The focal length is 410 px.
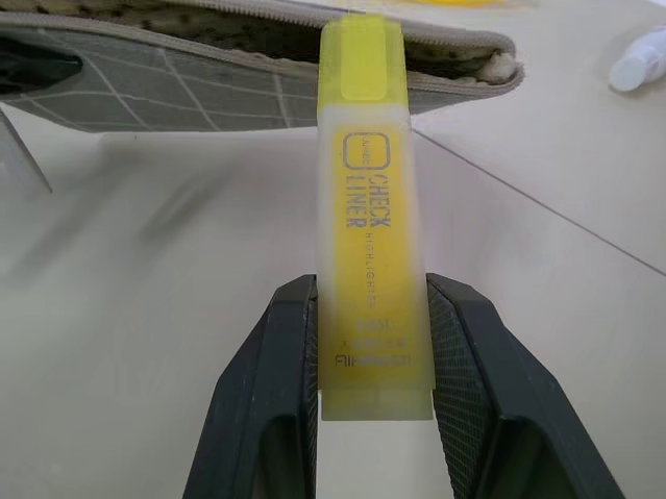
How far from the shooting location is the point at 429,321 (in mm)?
86

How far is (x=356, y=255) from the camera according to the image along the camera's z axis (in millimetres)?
91

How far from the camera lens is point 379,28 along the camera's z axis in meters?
0.117

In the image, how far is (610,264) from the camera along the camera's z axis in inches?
9.41

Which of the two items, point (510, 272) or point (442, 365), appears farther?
point (510, 272)

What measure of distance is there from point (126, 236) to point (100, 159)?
0.062 metres

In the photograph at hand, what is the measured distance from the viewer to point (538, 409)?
0.058 metres

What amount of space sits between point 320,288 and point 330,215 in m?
0.017

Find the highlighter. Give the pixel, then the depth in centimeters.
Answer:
[371, 208], 9.5 centimeters

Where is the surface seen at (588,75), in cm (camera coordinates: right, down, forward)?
(21.7, -14.8, 34.8)

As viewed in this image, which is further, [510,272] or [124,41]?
[510,272]

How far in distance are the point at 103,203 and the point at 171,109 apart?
0.270 ft

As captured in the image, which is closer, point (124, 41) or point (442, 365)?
point (442, 365)

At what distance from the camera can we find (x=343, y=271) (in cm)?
9.0

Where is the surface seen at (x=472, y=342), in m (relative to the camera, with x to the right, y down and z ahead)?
(0.023, 0.015, 0.067)

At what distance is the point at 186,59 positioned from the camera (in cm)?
13.6

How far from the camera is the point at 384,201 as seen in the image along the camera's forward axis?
9.6 centimetres

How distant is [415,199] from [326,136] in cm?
2.7
